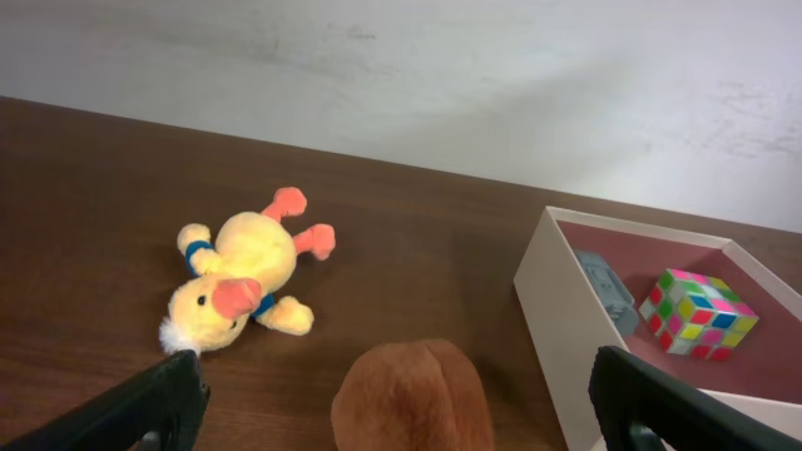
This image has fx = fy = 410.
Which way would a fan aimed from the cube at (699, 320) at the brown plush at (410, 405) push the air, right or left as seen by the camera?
left
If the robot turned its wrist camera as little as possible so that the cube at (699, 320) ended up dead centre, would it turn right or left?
right
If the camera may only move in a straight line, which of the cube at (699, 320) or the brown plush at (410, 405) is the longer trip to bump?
the cube
